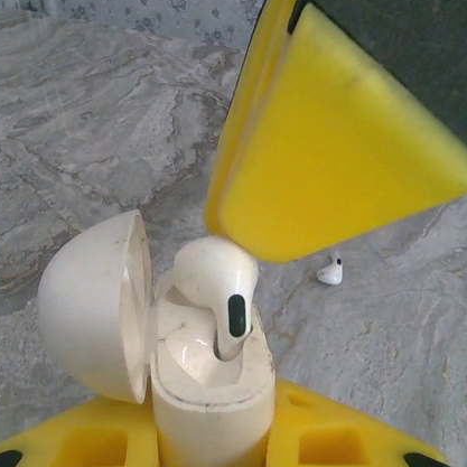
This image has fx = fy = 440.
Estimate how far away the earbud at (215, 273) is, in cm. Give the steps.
True size ≈ 1.8 cm
Edges: (196, 241), (250, 331)
Size in pixels = √((250 − 196)² + (331 − 241)²) = 105 px
Distance from the camera = focal length × true size / size in pixels = 440 × 1.8 / 105 = 7.5 cm
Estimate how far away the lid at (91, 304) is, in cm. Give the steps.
True size ≈ 1.8 cm
Edges: (38, 302), (148, 307)
Size in pixels = √((148 − 38)² + (307 − 302)²) = 110 px
Distance from the camera = focal length × true size / size in pixels = 440 × 1.8 / 110 = 7.2 cm
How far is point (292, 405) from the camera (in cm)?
8.0
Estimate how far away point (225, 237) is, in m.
0.08
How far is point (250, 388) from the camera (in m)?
0.07
